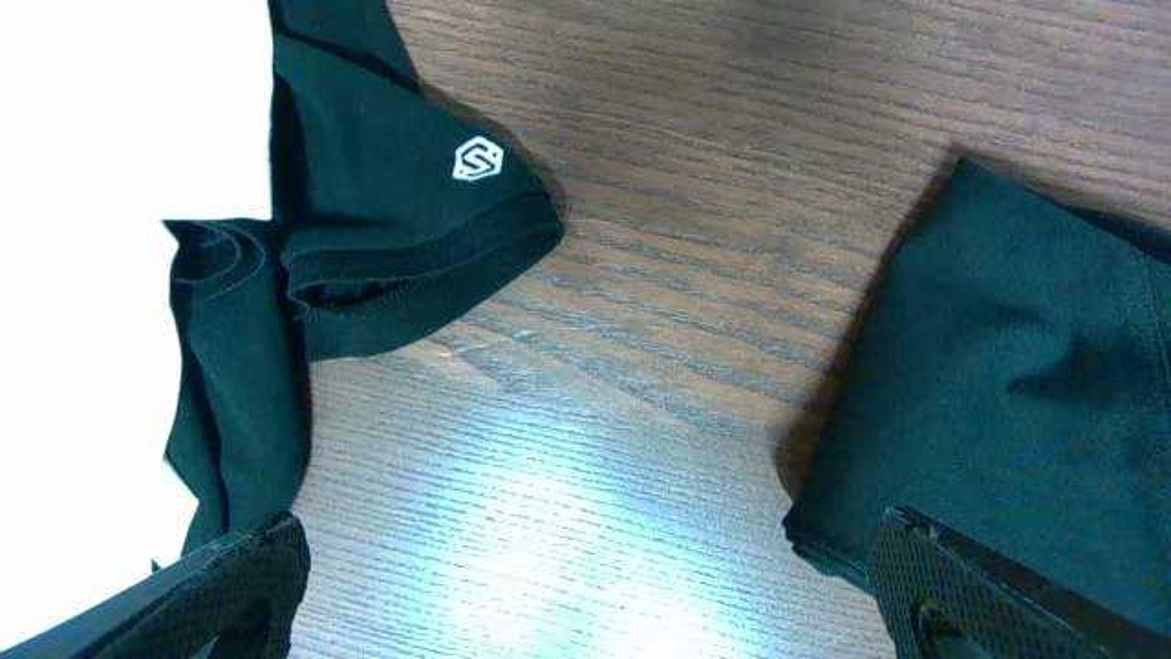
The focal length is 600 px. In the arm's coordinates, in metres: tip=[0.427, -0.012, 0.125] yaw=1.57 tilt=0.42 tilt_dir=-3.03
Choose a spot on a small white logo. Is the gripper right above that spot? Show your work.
Small white logo: at (478, 156)
Where the gripper would land: (604, 404)
Gap right in the picture ≈ -0.047 m
Gap up in the picture ≈ 0.091 m
Picture right, in the arm's axes = (cos(yaw), sin(yaw)) = (cos(1.57), sin(1.57)) = (0.001, 1.000)
Picture up, in the arm's axes = (-sin(yaw), cos(yaw)) = (-1.000, 0.001)
Move = gap right × picture right + gap up × picture up = -0.047 × (0.001, 1.000) + 0.091 × (-1.000, 0.001) = (-0.091, -0.047) m
Target = tip + move = (0.427, -0.012) + (-0.091, -0.047) = (0.336, -0.059) m
Length of the move = √((-0.091)² + (-0.047)²) = 0.102 m
Lined up (within 0.02 m)? 0.102 ≥ 0.02, so no
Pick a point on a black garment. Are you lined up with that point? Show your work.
Black garment: at (998, 427)
Where the gripper would land: (604, 404)
Gap right in the picture ≈ 0.136 m
Gap up in the picture ≈ -0.002 m
Picture right, in the arm's axes = (cos(yaw), sin(yaw)) = (cos(1.57), sin(1.57)) = (0.001, 1.000)
Picture up, in the arm's axes = (-sin(yaw), cos(yaw)) = (-1.000, 0.001)
Move = gap right × picture right + gap up × picture up = 0.136 × (0.001, 1.000) + (-0.002) × (-1.000, 0.001) = (0.002, 0.136) m
Target = tip + move = (0.427, -0.012) + (0.002, 0.136) = (0.429, 0.124) m
Length of the move = √(0.002² + 0.136²) = 0.136 m
Lined up (within 0.02 m)? 0.136 ≥ 0.02, so no
